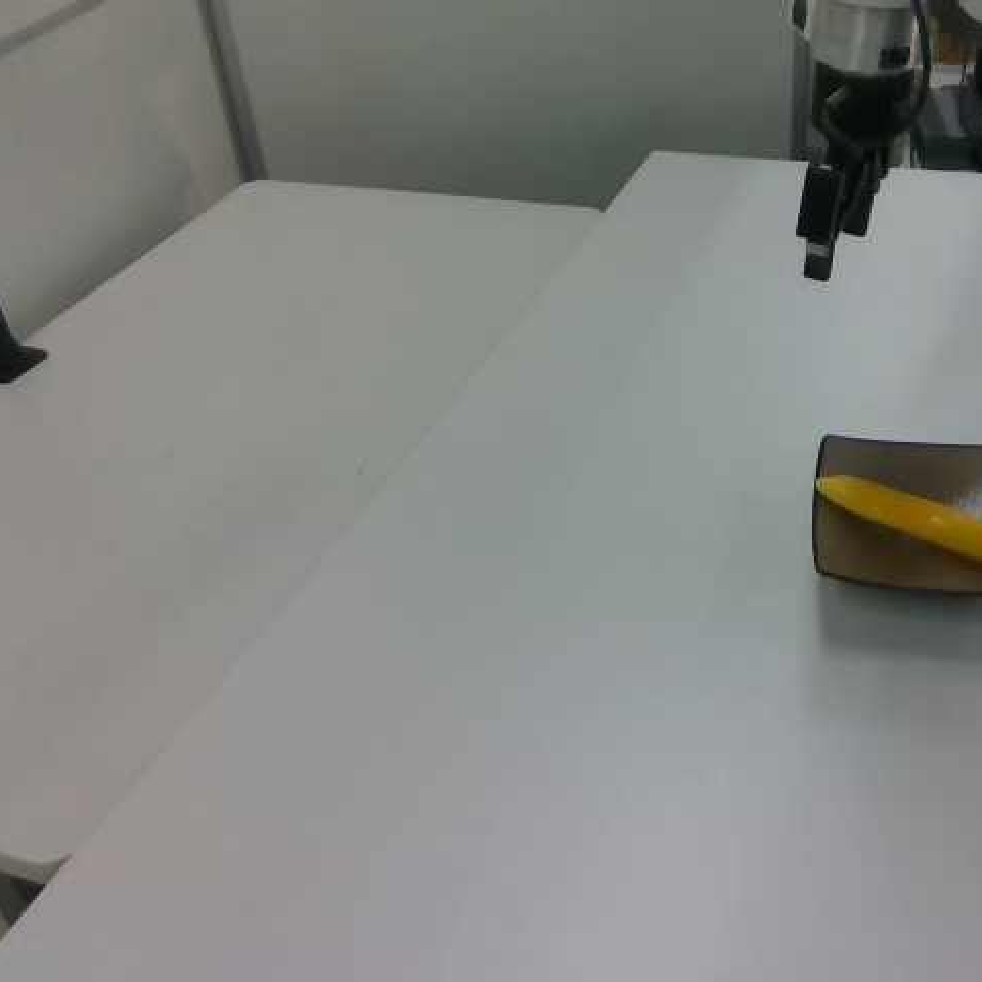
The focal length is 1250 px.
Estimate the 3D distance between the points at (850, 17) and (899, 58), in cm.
4.7
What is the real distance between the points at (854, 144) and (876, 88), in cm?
4.5
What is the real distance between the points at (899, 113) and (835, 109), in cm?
5.0
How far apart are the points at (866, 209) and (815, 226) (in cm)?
11.2
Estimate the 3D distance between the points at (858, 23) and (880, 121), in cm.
8.1
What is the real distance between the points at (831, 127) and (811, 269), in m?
0.114
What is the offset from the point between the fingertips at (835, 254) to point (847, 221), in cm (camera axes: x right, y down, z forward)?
1.6, -3.4, 2.6
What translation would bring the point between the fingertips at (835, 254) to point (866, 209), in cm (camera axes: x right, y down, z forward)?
2.9, -4.1, 1.1
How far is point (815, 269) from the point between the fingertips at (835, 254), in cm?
5.5
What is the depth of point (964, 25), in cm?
81.6
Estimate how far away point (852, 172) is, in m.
0.992
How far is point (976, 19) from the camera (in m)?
0.806
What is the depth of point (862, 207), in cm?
108.4
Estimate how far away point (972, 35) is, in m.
0.823
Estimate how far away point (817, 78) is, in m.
0.972
